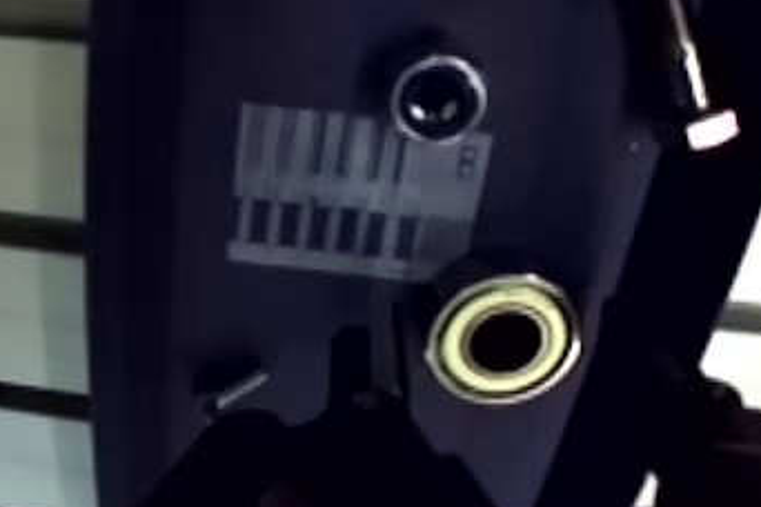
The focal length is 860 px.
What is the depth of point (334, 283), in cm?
18.5
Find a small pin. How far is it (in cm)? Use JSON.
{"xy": [688, 63], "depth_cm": 15.0}
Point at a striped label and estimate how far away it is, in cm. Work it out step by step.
Location: (352, 179)
Edges: (233, 180), (478, 211)
Size in the image = sqrt((478 - 233)^2 + (211 - 180)^2) = 247 px
Physical size: about 5.1 cm
Depth = focal length * physical size / size in the image = 860 * 5.1 / 247 = 17.8 cm
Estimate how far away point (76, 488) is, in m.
0.224
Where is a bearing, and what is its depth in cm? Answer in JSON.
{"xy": [506, 339], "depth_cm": 18.1}
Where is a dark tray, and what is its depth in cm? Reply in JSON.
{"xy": [174, 90], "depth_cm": 16.1}
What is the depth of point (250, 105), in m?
0.164
